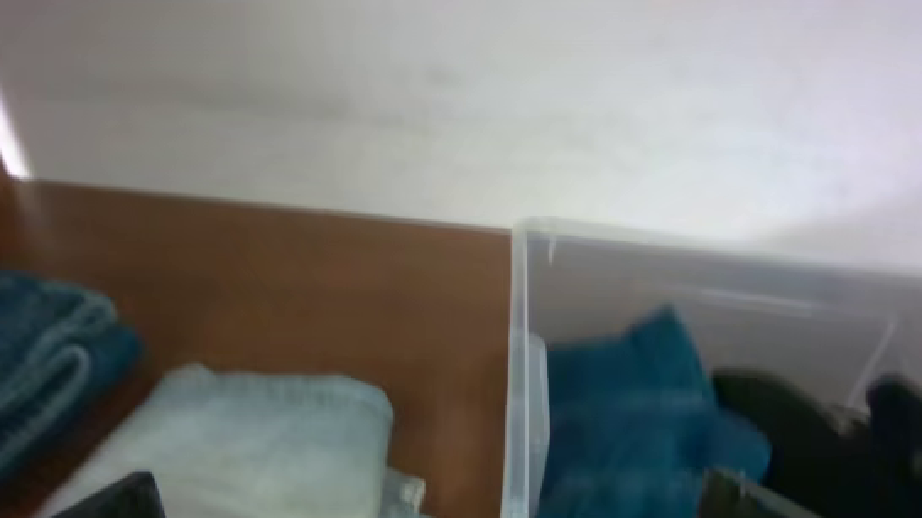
In which direction, left or right, would the blue garment at column 644, row 431 travel across the frame if it were taken away from the middle? right
Suppose a half-photo thumbnail must exclude the part of the black garment at column 828, row 473. Which half, right or left, should it show? left
If the black garment at column 828, row 473 slid sideways at a constant speed, which way, left or right, would get it out of the photo later? left
